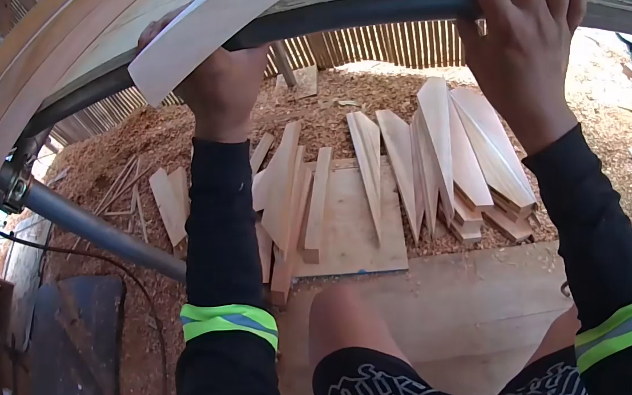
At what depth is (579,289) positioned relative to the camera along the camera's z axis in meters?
0.265

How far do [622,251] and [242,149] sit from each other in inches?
14.88

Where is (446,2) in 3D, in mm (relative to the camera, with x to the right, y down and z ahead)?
(97, -160, 237)

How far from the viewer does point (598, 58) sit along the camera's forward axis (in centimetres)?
143.0

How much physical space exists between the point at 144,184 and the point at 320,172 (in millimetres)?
786

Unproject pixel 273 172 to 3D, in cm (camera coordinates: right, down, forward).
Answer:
(-13.9, -8.2, 115.4)

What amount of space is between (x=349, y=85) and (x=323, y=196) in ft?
1.868

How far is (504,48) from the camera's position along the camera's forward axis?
0.660 ft

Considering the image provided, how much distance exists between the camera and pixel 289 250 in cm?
102.9

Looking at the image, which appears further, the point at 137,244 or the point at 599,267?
the point at 137,244

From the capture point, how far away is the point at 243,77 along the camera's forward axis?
11.63 inches

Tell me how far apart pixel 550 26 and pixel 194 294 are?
430mm

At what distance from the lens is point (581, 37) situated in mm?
1468

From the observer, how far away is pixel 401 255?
0.981 metres

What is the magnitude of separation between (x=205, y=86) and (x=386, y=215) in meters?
0.848

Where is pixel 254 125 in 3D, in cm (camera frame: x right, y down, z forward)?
(-26.7, -30.5, 146.4)

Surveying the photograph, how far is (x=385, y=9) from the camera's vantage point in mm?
260

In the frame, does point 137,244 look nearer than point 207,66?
No

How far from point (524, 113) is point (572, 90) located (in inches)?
55.27

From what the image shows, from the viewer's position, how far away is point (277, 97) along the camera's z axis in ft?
4.969
